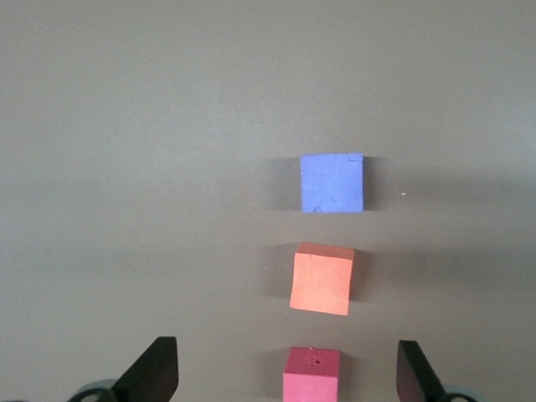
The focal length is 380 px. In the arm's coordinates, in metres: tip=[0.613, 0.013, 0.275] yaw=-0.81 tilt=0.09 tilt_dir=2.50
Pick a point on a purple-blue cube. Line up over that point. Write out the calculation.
Purple-blue cube: at (333, 182)
Spot straight below the gripper: (321, 257)
Gap right in the picture: about 0.013 m
Gap up in the picture: about 0.076 m
Picture right, in the arm's axes = (cos(yaw), sin(yaw)) = (cos(-0.81), sin(-0.81)) = (0.689, -0.724)
Picture up, in the arm's axes = (-sin(yaw), cos(yaw)) = (0.724, 0.689)
Move = gap right * picture right + gap up * picture up = 0.013 * (0.689, -0.724) + 0.076 * (0.724, 0.689) = (0.064, 0.043) m
Goal = tip + move = (0.613, 0.013) + (0.064, 0.043) = (0.677, 0.056) m
Distance to move = sqrt(0.064^2 + 0.043^2) = 0.077 m
Lined up to begin with (within 0.02 m)? 0.077 >= 0.02, so no
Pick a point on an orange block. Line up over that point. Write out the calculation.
Orange block: at (323, 279)
Spot straight below the gripper: (321, 257)
Gap right in the picture: about 0.001 m
Gap up in the picture: about -0.023 m
Picture right, in the arm's axes = (cos(yaw), sin(yaw)) = (cos(-0.81), sin(-0.81)) = (0.689, -0.724)
Picture up, in the arm's axes = (-sin(yaw), cos(yaw)) = (0.724, 0.689)
Move = gap right * picture right + gap up * picture up = 0.001 * (0.689, -0.724) + (-0.023) * (0.724, 0.689) = (-0.016, -0.017) m
Goal = tip + move = (0.613, 0.013) + (-0.016, -0.017) = (0.597, -0.004) m
Distance to move = sqrt((-0.016)^2 + (-0.017)^2) = 0.023 m
Lined up to begin with (within 0.02 m)? 0.023 >= 0.02, so no
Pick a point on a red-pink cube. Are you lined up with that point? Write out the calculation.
Red-pink cube: at (310, 398)
Spot straight below the gripper: (321, 257)
Gap right in the picture: about -0.016 m
Gap up in the picture: about -0.160 m
Picture right, in the arm's axes = (cos(yaw), sin(yaw)) = (cos(-0.81), sin(-0.81)) = (0.689, -0.724)
Picture up, in the arm's axes = (-sin(yaw), cos(yaw)) = (0.724, 0.689)
Move = gap right * picture right + gap up * picture up = -0.016 * (0.689, -0.724) + (-0.160) * (0.724, 0.689) = (-0.127, -0.099) m
Goal = tip + move = (0.613, 0.013) + (-0.127, -0.099) = (0.486, -0.086) m
Distance to move = sqrt((-0.127)^2 + (-0.099)^2) = 0.161 m
Lined up (within 0.02 m)? 0.161 >= 0.02, so no
